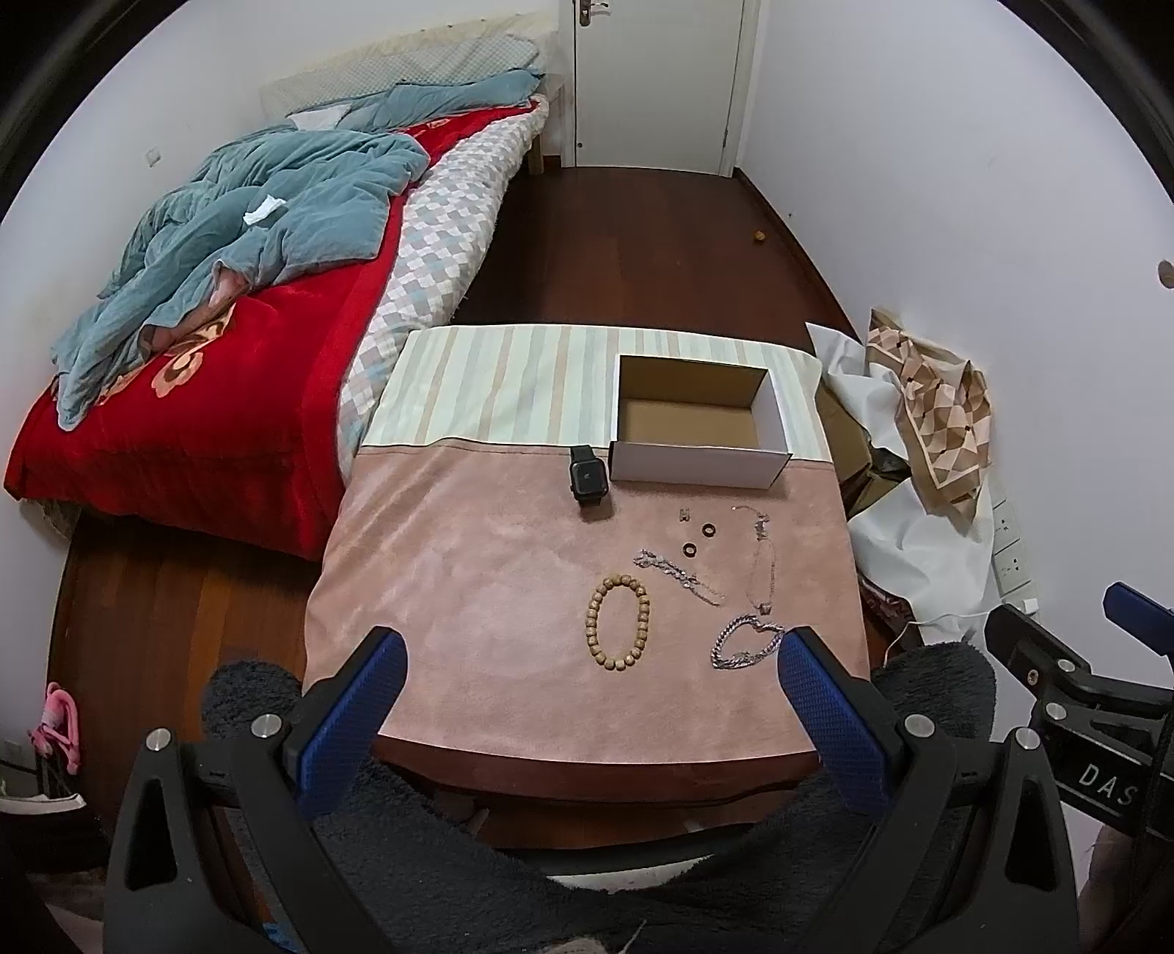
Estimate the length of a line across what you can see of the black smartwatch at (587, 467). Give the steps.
Actual size ≈ 6.1 cm
Opposite edges: (586, 445), (591, 505)
Apparent size = √((591 - 586)² + (505 - 445)²) = 60 px
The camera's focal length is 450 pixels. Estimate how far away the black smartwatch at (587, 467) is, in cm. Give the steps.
Distance = focal length × actual size / apparent size = 450 × 6.1 / 60 = 45.8 cm
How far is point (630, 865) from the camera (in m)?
0.310
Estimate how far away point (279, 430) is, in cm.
46.4
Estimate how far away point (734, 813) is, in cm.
65.6
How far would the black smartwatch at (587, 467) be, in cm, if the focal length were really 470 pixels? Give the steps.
Distance = focal length × actual size / apparent size = 470 × 6.1 / 60 = 47.8 cm
